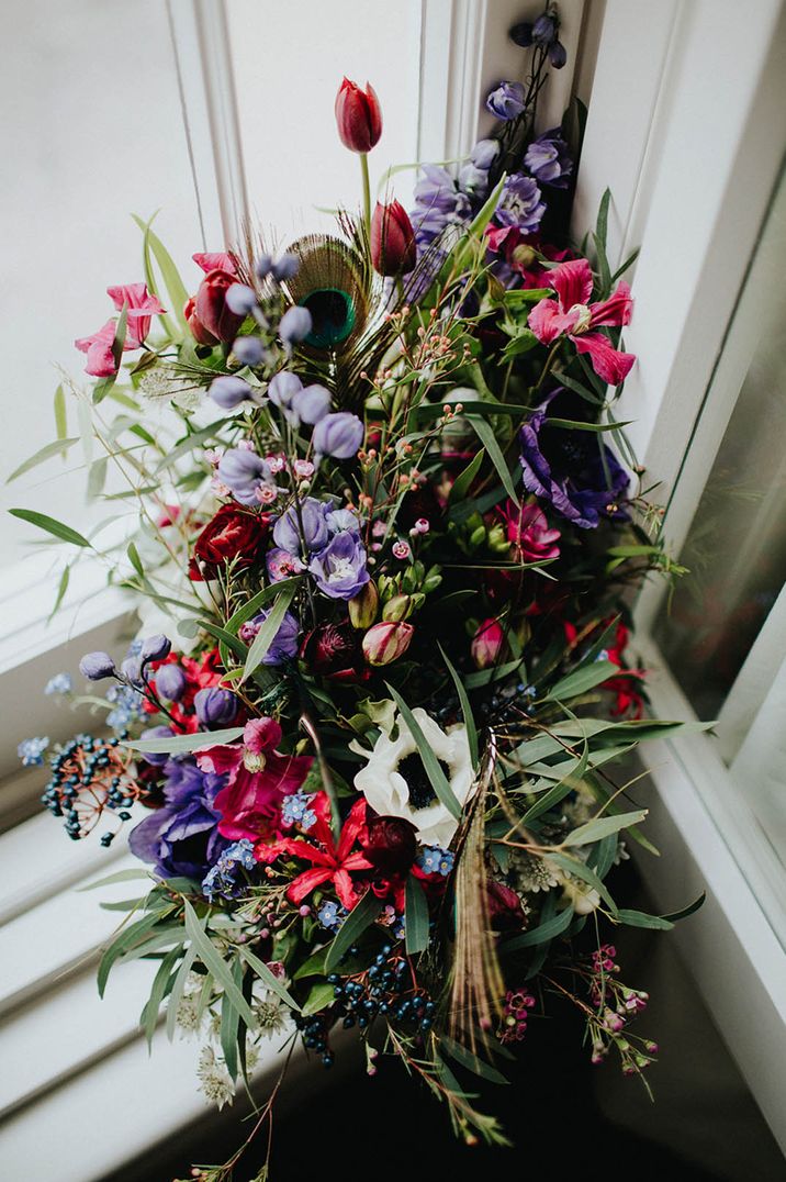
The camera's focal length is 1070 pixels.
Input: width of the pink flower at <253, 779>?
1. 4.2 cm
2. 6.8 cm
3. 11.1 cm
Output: 2
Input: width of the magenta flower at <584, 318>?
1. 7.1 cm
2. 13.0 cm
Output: 1
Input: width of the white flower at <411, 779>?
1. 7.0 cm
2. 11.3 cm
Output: 1
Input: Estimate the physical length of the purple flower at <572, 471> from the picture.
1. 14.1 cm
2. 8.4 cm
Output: 2
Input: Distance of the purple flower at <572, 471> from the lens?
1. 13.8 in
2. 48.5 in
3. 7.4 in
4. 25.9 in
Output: 4
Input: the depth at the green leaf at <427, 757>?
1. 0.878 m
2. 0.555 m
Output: 2
